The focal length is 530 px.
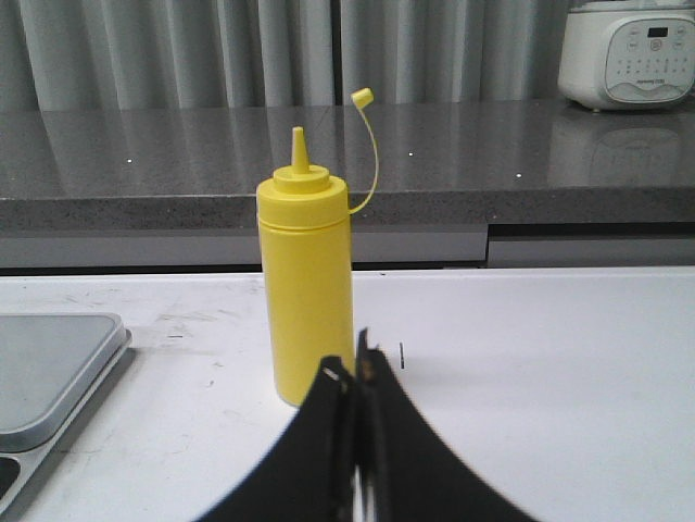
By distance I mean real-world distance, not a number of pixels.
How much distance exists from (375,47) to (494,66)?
10.05 inches

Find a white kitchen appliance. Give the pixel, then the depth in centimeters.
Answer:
[630, 52], 86.6 centimeters

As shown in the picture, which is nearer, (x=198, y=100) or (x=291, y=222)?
(x=291, y=222)

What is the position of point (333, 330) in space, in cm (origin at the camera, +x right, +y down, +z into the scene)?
(-0.7, 5.7, 37.2)

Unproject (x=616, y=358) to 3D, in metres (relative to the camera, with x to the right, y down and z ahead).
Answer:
(0.224, 0.090, 0.443)

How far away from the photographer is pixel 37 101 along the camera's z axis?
1231 millimetres

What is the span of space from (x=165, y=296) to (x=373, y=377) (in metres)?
0.51

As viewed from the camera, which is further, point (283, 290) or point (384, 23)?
point (384, 23)

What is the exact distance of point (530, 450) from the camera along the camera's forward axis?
35.3 centimetres

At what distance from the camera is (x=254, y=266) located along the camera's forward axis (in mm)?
625

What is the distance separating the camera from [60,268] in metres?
0.64

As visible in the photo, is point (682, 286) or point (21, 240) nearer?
point (682, 286)

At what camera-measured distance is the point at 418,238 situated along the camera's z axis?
60.2 cm

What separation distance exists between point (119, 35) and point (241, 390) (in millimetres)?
968

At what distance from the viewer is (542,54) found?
109.6cm

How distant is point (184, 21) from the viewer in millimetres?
1102

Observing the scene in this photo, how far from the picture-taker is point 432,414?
38.7 centimetres

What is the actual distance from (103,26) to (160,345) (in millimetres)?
908
